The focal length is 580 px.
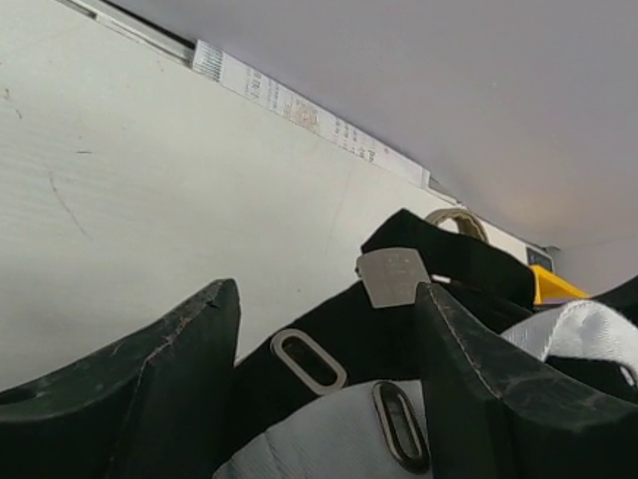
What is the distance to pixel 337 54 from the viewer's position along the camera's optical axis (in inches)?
17.08

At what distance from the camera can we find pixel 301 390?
0.13m

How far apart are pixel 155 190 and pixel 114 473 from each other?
288 mm

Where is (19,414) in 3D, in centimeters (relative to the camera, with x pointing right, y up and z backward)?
(-3.3, -1.9, -6.4)

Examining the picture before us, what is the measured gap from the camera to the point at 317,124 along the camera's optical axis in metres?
0.50

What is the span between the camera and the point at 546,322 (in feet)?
0.50

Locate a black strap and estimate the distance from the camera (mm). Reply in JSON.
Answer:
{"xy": [329, 345], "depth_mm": 144}

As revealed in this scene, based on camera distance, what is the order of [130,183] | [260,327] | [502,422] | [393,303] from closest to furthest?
[502,422] → [393,303] → [130,183] → [260,327]

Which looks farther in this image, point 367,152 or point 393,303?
point 367,152

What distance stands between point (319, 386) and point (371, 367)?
17 millimetres

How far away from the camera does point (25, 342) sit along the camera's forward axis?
274mm

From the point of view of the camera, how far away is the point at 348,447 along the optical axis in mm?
114

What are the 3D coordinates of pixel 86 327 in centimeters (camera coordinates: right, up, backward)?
(-11.8, -4.5, -29.8)

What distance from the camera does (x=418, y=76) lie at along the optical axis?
1.506ft

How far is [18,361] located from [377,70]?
0.32m

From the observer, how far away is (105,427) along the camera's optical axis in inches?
2.79

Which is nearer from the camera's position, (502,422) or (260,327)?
(502,422)

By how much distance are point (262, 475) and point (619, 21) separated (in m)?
0.40
